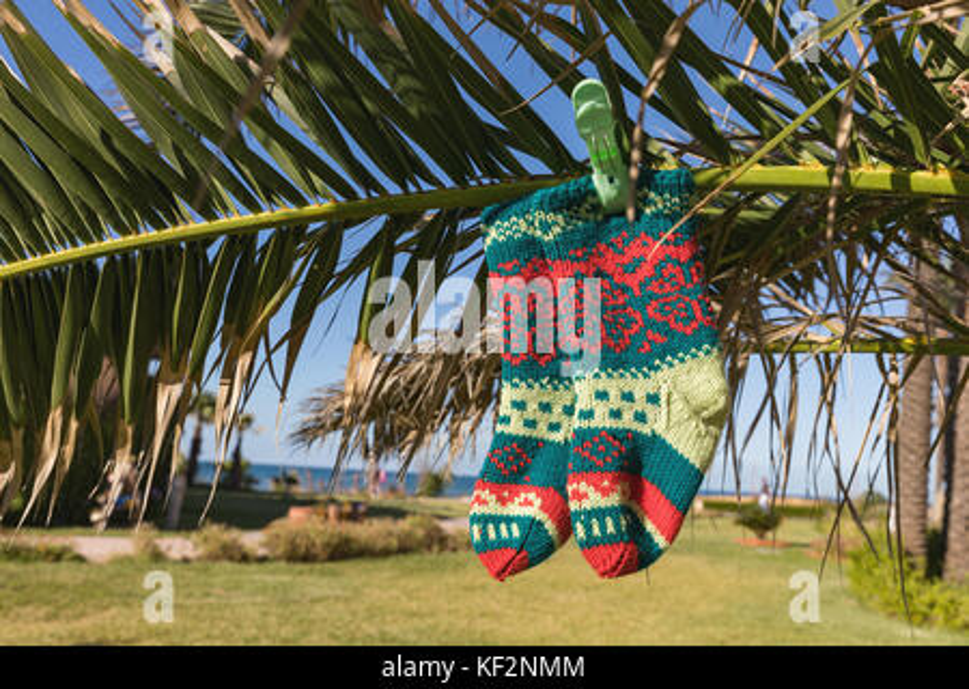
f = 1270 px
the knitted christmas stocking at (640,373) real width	3.2in.
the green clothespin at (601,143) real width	0.6in.
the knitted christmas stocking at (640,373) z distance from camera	28.0in.
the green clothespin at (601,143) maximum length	2.9in.
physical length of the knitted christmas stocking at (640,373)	8.8in.
